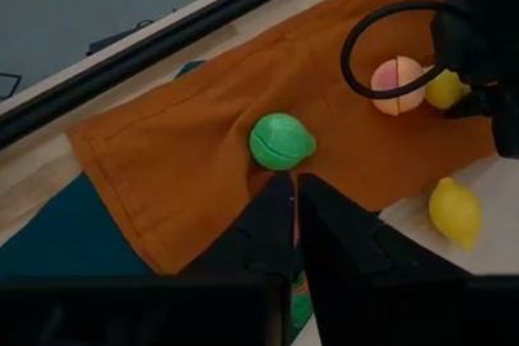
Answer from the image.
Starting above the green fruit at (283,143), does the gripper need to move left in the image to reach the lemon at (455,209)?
no
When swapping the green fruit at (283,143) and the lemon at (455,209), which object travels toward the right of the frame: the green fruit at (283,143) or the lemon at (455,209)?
the green fruit
